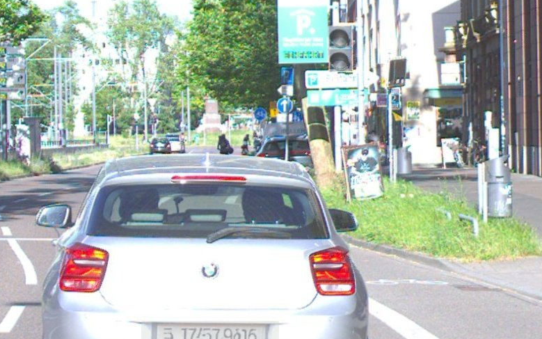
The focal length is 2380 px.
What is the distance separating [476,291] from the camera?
24.1m

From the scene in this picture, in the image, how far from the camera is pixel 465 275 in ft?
88.1

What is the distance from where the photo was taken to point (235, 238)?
11.9 meters

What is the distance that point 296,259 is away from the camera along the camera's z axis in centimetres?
1191

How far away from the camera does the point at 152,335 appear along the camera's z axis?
11.8 metres

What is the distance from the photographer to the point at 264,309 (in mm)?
12368

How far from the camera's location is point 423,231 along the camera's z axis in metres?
31.2

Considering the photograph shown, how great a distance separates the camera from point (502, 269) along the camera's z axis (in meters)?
27.0
